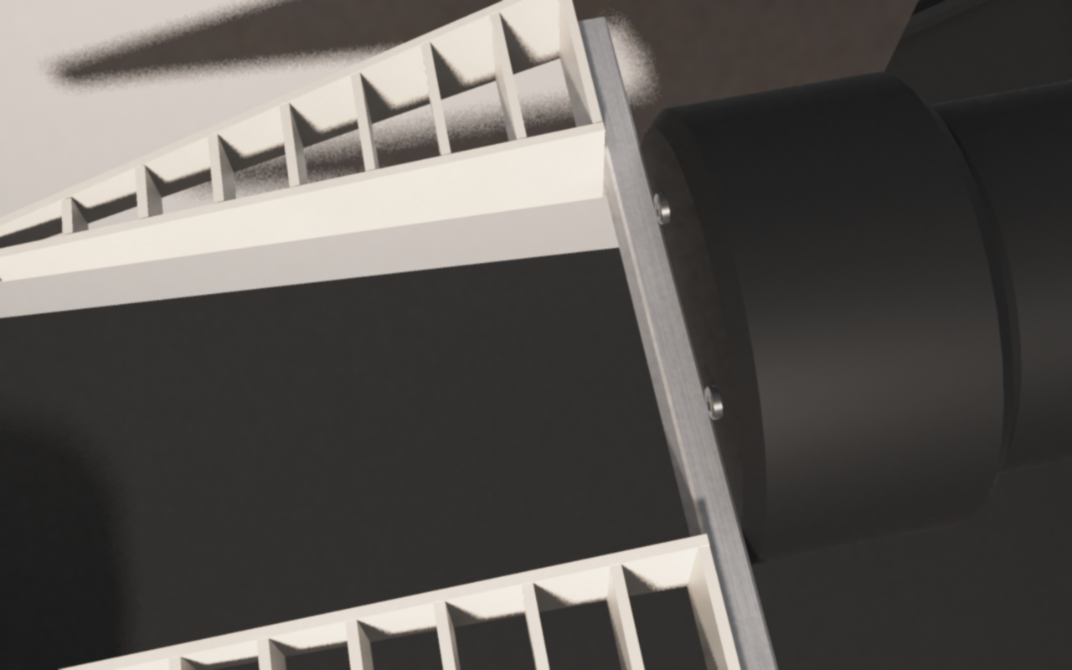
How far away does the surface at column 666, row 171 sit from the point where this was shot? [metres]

0.208 m

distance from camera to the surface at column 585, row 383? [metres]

0.427 m

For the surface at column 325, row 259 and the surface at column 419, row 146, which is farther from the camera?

the surface at column 325, row 259

